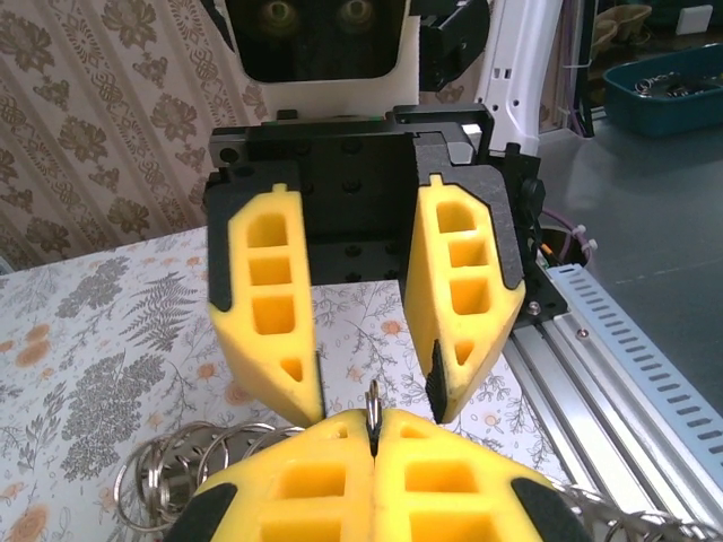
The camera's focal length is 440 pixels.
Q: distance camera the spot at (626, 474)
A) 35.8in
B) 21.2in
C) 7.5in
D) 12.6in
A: D) 12.6in
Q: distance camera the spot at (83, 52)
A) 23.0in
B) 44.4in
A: A) 23.0in
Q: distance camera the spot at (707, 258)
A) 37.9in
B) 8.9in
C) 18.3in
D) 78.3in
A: C) 18.3in
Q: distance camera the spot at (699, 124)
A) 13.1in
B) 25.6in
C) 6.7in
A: B) 25.6in
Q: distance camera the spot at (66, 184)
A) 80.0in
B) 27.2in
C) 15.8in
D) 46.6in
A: B) 27.2in
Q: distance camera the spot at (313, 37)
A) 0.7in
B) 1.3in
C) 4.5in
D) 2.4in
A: C) 4.5in
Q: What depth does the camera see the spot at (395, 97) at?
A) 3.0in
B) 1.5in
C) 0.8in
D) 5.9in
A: D) 5.9in
